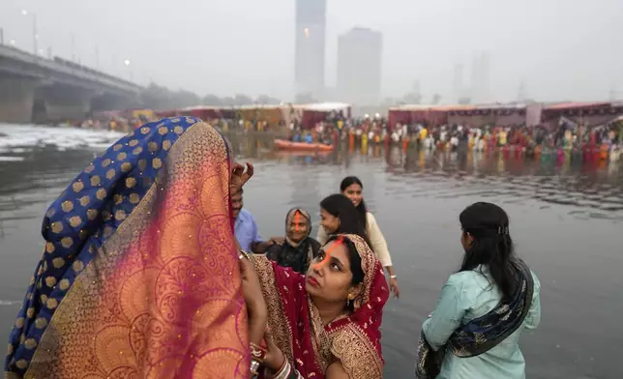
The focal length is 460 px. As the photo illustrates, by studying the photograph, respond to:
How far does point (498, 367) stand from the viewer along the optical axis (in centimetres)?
217

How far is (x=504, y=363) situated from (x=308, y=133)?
31.3 meters

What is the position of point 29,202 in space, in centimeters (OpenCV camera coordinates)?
(-591, 27, 970)

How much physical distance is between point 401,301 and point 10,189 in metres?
10.3

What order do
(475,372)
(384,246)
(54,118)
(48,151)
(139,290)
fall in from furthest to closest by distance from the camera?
1. (54,118)
2. (48,151)
3. (384,246)
4. (475,372)
5. (139,290)

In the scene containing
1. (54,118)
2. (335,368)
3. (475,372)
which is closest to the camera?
(335,368)

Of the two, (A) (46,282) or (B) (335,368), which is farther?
(B) (335,368)

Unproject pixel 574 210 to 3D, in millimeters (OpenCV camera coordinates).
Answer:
(5949, 471, 10484)

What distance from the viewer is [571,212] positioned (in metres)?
10.3

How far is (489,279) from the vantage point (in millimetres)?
2139

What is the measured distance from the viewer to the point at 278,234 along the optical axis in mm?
7844

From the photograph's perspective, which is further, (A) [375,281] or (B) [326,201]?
(B) [326,201]

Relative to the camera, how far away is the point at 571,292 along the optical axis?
5602 millimetres

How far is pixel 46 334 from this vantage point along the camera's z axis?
1244mm

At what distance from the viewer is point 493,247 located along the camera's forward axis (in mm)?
2178

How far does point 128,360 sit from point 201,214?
43 centimetres

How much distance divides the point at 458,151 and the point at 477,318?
27.0 m

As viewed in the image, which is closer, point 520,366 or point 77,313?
point 77,313

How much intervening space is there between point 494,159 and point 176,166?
23.4 metres

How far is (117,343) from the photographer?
1.22m

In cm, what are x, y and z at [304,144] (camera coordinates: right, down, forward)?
(-42, -258, 2650)

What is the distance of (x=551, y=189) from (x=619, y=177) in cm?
457

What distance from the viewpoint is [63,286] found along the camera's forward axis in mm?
1256
